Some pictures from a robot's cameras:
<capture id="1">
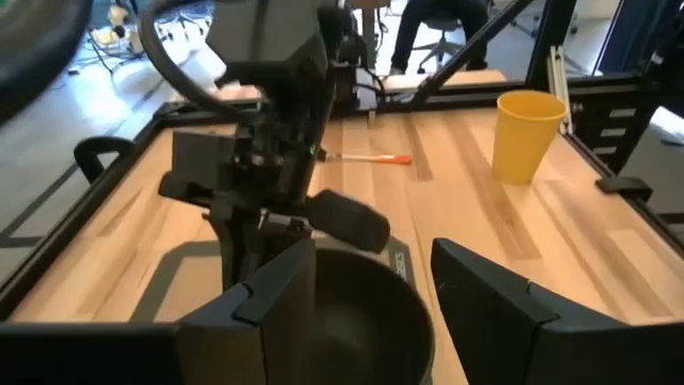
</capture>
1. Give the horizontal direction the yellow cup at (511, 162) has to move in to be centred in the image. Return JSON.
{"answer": "left"}
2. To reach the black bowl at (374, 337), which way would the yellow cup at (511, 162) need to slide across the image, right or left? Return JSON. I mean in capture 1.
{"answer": "left"}
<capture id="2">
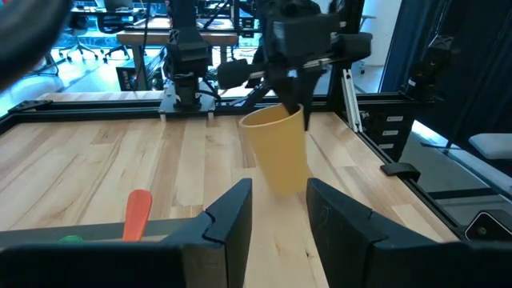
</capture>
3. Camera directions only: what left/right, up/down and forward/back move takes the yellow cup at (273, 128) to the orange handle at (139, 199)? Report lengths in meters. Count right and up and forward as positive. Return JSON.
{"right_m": -0.114, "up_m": -0.064, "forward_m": -0.088}
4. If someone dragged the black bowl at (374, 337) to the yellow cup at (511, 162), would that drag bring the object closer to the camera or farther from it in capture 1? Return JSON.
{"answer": "farther"}
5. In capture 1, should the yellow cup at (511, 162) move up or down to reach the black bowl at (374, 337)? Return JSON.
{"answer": "down"}
